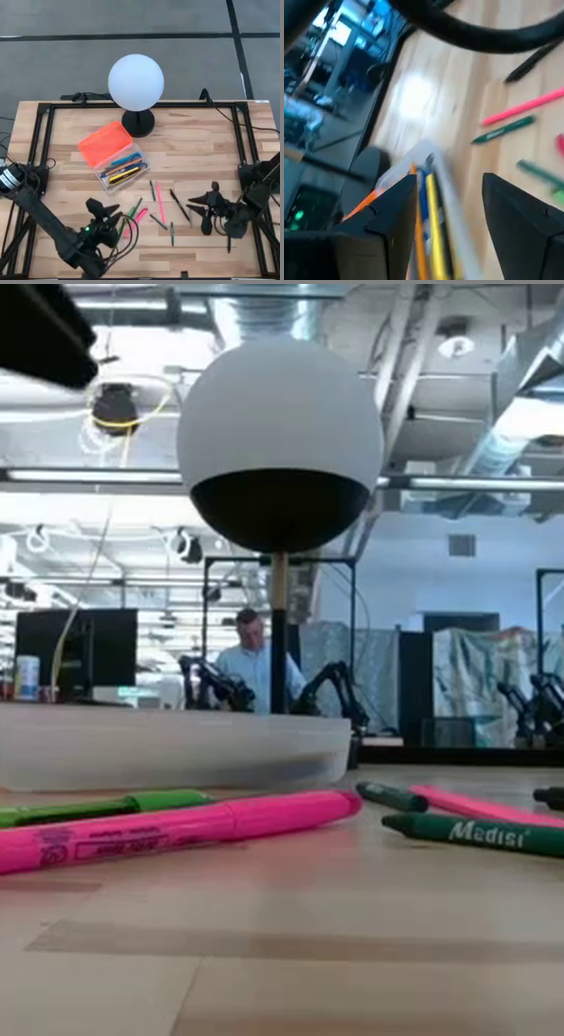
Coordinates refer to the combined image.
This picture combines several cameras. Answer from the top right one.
Input: Is the box at [434, 179] positioned less than 0.3 m from the arm's fingertips? Reply YES or NO.
Output: YES
